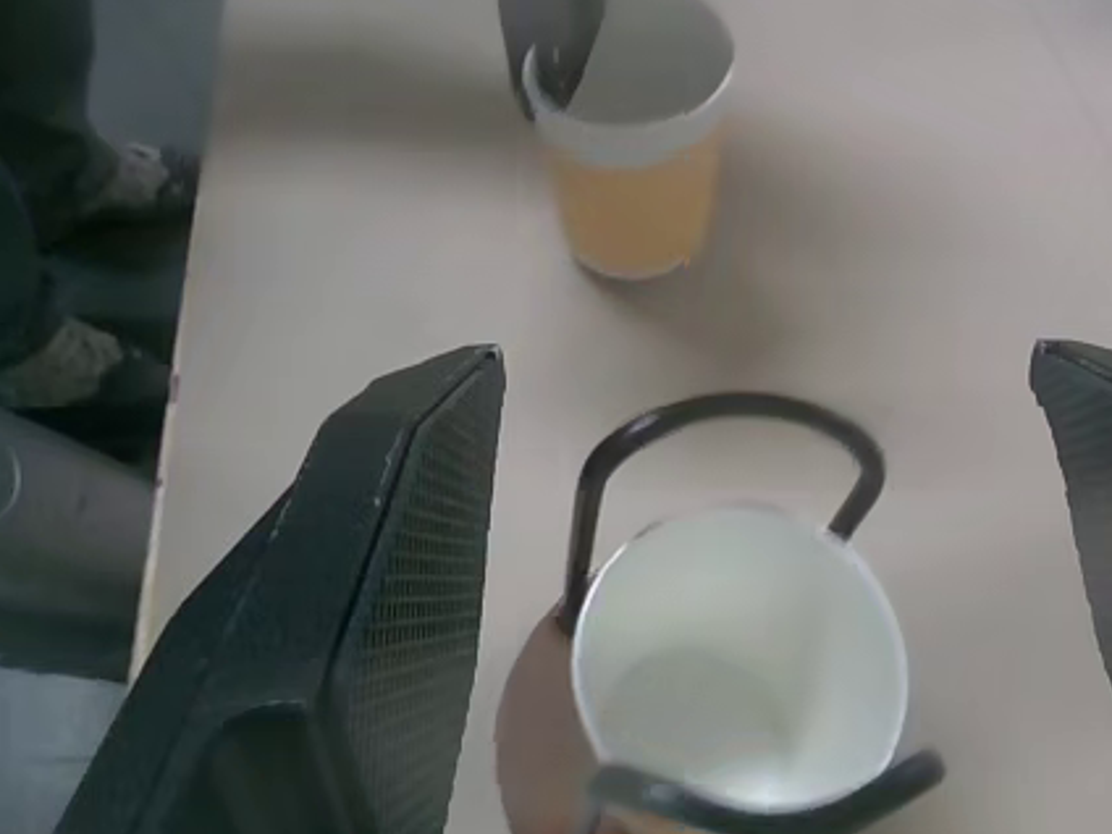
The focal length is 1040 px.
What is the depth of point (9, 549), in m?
0.415
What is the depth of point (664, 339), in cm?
37.3
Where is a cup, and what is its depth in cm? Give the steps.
Location: (635, 142)
Edge pixels: (535, 116), (719, 141)
Size in pixels = √((719 − 535)² + (141 − 116)²) = 186 px
Actual size ≈ 6.1 cm
Depth = focal length × actual size ÷ size in pixels = 1040 × 6.1 ÷ 186 = 34.1 cm
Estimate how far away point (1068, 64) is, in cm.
49.9
